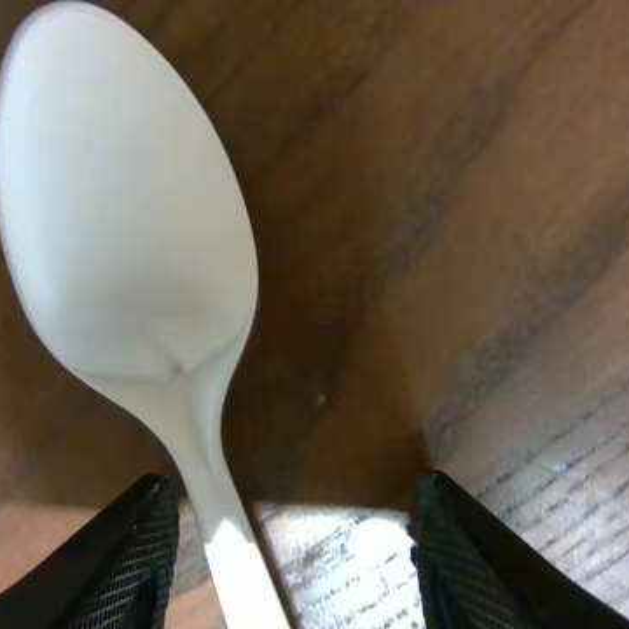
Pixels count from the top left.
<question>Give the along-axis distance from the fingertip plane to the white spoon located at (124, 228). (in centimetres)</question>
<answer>1.4 centimetres</answer>
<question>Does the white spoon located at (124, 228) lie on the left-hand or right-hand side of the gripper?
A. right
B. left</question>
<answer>B.</answer>
